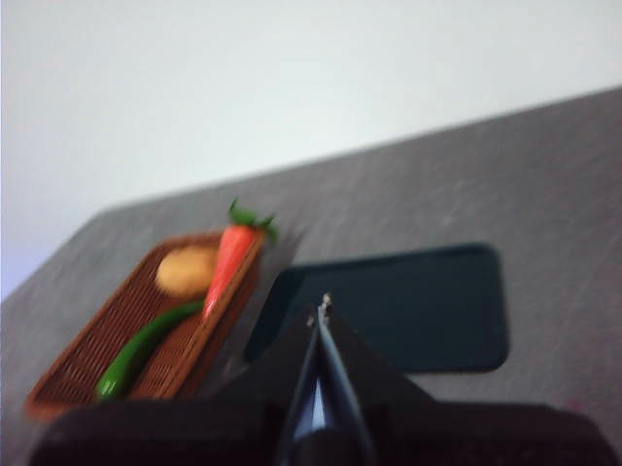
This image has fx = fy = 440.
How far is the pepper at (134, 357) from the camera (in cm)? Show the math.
Physical span ≈ 14.0 cm
Opposite edges: (98, 398), (182, 304)
Apparent span = √((182 − 98)² + (398 − 304)²) = 126 px
Depth = focal length × physical span / apparent span = 440 × 14.0 / 126 = 48.9 cm
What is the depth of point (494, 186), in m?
0.558
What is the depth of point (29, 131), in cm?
89.7
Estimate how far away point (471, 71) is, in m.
0.666
